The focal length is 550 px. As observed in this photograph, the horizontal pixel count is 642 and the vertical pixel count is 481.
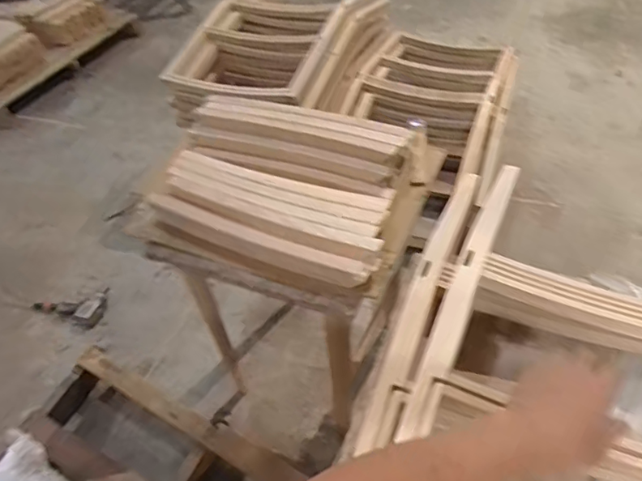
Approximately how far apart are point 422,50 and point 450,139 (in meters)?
0.628

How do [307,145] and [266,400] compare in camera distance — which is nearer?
[307,145]

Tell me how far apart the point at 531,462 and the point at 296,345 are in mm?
1254

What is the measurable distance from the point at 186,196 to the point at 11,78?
6.114 feet

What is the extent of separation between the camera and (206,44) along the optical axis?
6.327 ft

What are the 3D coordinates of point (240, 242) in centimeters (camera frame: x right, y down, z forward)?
(-14.4, 0.4, 97.7)

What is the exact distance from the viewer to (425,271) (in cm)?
86.0

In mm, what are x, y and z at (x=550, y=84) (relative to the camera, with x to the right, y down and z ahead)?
(1024, -696, 2439)

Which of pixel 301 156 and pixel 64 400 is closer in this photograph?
pixel 301 156

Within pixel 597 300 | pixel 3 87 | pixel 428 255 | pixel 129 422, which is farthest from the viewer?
pixel 3 87

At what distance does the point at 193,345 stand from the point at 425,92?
45.90 inches

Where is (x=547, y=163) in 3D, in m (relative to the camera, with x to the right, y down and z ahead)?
(0.885, -0.299, 2.138)

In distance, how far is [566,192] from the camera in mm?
1974

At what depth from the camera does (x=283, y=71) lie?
6.861 feet

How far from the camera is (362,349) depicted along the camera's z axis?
4.580 ft

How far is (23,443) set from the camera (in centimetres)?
119.9

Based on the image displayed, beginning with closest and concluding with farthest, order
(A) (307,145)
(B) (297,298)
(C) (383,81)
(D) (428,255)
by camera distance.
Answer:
(D) (428,255), (B) (297,298), (A) (307,145), (C) (383,81)

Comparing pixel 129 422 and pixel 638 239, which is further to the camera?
pixel 638 239

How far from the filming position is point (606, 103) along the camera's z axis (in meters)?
2.312

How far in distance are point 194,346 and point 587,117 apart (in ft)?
5.946

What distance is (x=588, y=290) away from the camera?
0.807m

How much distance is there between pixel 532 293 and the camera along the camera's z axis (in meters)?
0.815

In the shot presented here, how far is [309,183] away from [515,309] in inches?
20.89
